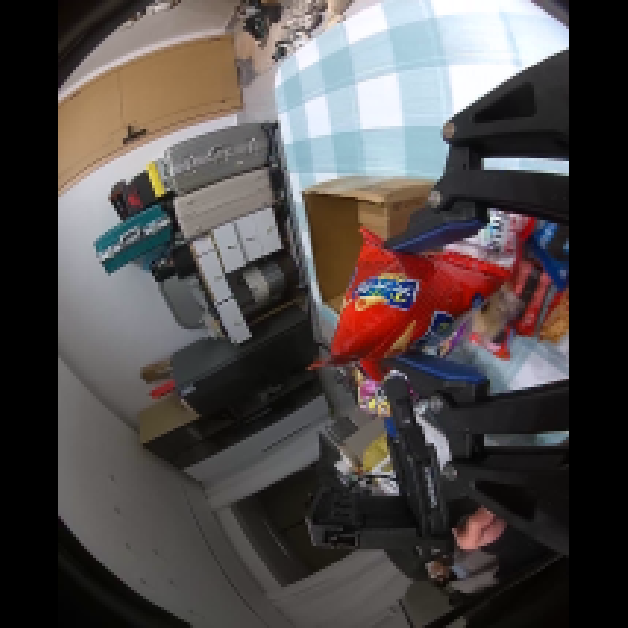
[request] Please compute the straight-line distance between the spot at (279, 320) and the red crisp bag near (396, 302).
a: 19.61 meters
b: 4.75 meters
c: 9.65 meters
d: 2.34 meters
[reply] d
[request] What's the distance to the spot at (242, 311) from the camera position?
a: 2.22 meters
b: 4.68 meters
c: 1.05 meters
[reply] a
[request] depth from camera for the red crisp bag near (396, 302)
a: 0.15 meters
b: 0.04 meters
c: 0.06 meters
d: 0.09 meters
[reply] d
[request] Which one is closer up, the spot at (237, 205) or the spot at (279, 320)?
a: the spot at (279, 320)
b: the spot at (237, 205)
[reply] b
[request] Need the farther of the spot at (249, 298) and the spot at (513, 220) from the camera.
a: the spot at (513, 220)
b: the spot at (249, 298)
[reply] b
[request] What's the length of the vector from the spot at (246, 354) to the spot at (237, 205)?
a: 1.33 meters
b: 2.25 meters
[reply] a
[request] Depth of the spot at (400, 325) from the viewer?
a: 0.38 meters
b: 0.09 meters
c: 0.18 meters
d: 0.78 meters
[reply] b
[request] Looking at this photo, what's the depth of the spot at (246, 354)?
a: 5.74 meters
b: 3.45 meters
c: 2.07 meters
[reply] c
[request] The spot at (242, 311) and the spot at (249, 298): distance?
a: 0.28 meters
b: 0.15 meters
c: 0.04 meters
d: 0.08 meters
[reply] b
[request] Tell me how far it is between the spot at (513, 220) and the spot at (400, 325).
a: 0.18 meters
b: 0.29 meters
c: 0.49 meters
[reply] a
